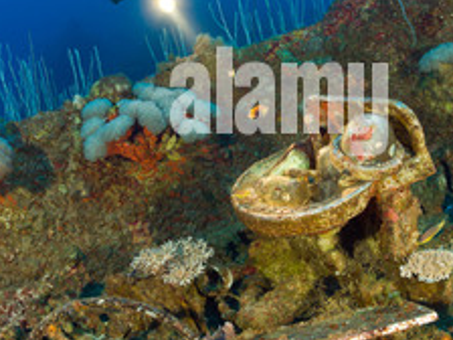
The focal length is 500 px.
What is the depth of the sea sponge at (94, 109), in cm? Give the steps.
Edge pixels: (81, 110), (112, 107)
Real size ≈ 36.5 cm
Size in pixels = sqrt((112 - 81)^2 + (110 - 107)^2) = 31 px
Distance = focal length * real size / size in pixels = 500 * 36.5 / 31 = 588.7 cm
